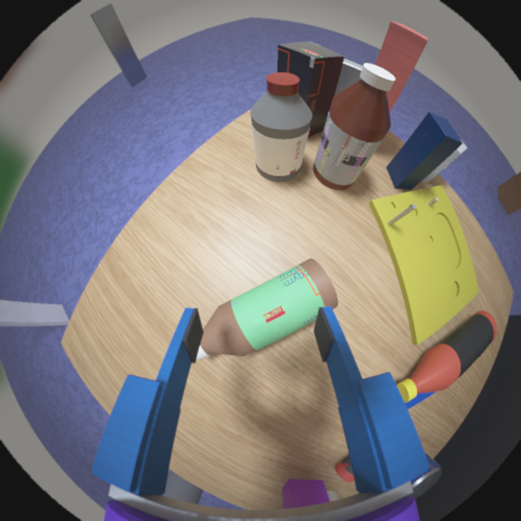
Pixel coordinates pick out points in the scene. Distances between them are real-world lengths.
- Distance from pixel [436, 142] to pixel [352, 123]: 124 mm
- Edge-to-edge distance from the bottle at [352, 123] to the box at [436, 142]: 69 mm
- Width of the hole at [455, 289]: 25 mm
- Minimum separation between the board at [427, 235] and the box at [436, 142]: 6 mm
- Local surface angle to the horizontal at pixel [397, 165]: 90 deg
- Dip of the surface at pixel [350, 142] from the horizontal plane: 90 deg
